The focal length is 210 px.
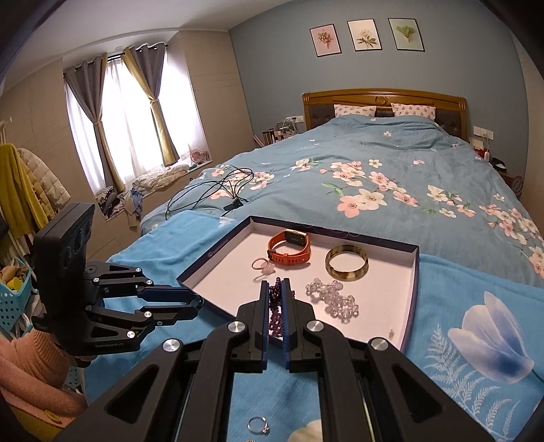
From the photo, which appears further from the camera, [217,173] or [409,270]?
[217,173]

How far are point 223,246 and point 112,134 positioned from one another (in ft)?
7.97

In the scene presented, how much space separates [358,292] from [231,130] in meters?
2.78

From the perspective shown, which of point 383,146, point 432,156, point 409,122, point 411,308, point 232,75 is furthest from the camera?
point 232,75

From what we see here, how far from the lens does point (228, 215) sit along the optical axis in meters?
0.65

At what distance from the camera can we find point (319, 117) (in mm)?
2007

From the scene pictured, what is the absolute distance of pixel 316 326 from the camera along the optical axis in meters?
0.08

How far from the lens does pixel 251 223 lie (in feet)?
1.30

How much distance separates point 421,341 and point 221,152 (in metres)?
2.74

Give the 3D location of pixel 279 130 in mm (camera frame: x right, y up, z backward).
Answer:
(79, 1345, -2426)

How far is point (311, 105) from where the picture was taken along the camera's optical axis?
200.5 cm

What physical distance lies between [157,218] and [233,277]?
2.668ft

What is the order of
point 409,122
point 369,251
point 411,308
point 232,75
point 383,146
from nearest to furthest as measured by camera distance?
1. point 411,308
2. point 369,251
3. point 383,146
4. point 409,122
5. point 232,75

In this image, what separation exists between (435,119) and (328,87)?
1.19 m

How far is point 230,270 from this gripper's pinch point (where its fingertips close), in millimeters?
206

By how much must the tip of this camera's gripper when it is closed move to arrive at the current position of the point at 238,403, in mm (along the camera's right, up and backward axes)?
(-35, -128, -24)

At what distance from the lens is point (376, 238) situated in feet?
0.89

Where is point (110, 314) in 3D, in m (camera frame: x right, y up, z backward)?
(-0.139, -0.067, -0.128)

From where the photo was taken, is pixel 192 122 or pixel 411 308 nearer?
pixel 411 308

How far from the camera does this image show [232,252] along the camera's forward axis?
0.36m

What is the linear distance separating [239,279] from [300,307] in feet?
0.72

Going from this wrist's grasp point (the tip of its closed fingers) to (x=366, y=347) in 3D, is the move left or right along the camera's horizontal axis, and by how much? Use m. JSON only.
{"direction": "right", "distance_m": 0.034}

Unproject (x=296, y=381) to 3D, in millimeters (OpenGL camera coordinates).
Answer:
(23, -142, -166)

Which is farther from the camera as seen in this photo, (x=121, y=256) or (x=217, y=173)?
(x=217, y=173)

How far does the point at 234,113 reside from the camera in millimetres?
2449

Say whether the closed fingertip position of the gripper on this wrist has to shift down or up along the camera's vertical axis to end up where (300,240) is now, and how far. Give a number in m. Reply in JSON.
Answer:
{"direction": "up", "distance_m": 0.028}

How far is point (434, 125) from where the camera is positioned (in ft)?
3.78
